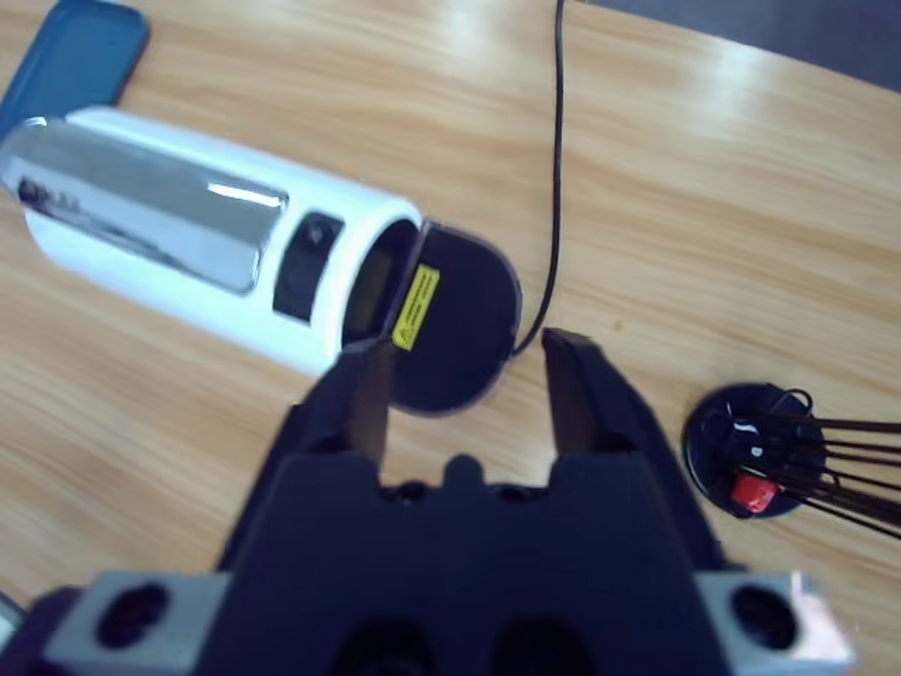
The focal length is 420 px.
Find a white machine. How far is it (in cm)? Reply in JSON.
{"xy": [289, 259], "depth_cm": 17.8}
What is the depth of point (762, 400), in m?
0.347
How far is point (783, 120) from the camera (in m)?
0.372
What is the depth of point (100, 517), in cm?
42.4
